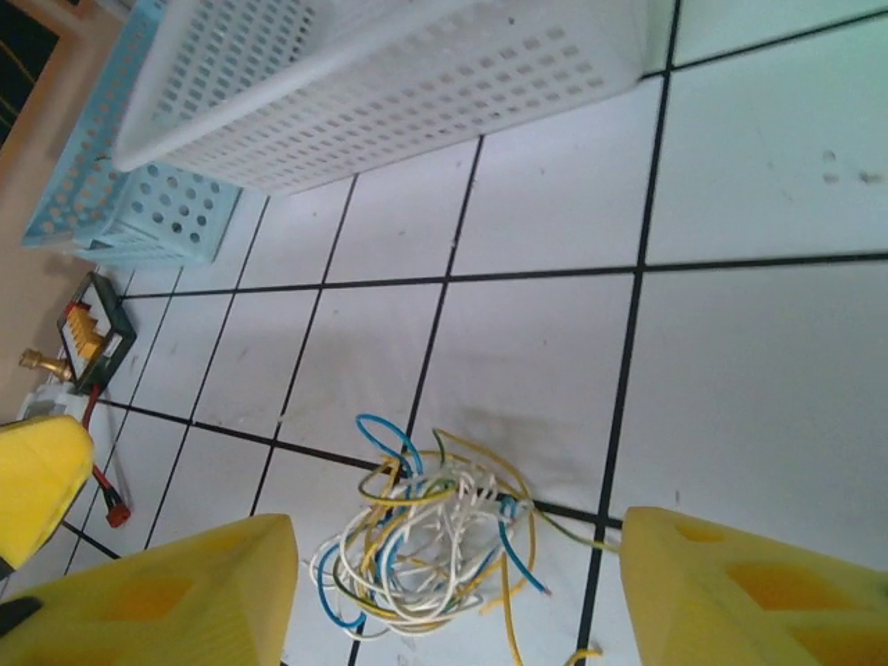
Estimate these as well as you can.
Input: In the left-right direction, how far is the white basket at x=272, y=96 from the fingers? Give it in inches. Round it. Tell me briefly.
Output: 3 in left.
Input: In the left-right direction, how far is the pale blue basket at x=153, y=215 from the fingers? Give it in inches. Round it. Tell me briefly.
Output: 9 in left.
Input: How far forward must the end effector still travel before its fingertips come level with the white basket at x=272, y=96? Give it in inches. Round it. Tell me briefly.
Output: About 8 in, forward only.
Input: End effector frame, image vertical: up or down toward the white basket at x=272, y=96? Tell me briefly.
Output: Up in the wrist-cam view.
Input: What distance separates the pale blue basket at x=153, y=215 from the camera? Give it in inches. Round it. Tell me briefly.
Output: Roughly 16 in from the viewpoint.
